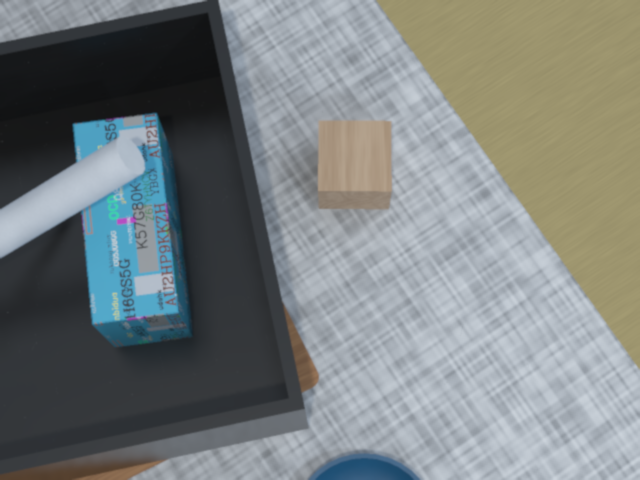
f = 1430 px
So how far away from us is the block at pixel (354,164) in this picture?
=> 0.933 m
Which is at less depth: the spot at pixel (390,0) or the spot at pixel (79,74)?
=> the spot at pixel (79,74)
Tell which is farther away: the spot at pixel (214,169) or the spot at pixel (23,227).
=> the spot at pixel (214,169)
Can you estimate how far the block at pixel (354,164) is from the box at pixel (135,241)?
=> 0.157 m
